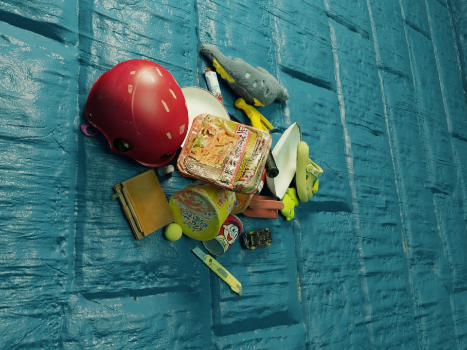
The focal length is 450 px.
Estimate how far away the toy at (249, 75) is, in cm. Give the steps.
Edges: (203, 43), (285, 101)
True size ≈ 29.2 cm
Size in pixels = √((285 - 203)² + (101 - 43)²) = 100 px
Depth = focal length × true size / size in pixels = 450 × 29.2 / 100 = 131.4 cm
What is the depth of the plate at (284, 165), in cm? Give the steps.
Edges: (295, 122), (278, 198)
True size ≈ 22.8 cm
Size in pixels = √((295 - 278)² + (198 - 122)²) = 78 px
Depth = focal length × true size / size in pixels = 450 × 22.8 / 78 = 131.5 cm
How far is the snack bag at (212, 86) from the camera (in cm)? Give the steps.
Edges: (205, 67), (222, 101)
True size ≈ 10.6 cm
Size in pixels = √((222 - 205)² + (101 - 67)²) = 38 px
Depth = focal length × true size / size in pixels = 450 × 10.6 / 38 = 125.5 cm
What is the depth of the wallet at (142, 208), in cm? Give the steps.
Edges: (129, 178), (152, 232)
True size ≈ 13.0 cm
Size in pixels = √((152 - 129)² + (232 - 178)²) = 59 px
Depth = focal length × true size / size in pixels = 450 × 13.0 / 59 = 99.2 cm
